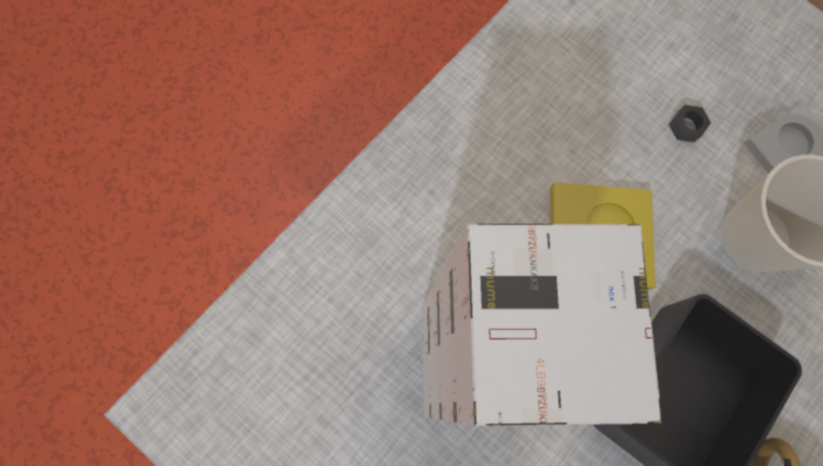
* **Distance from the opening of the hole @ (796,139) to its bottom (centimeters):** 0.8
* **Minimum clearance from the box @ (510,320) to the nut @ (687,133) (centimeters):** 19.5
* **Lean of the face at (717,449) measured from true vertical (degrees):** 1
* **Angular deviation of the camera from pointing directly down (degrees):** 15
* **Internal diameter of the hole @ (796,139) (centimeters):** 3.0
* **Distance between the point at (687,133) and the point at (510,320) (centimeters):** 34.4
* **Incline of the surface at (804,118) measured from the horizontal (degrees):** 1
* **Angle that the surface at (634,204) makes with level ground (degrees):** 0
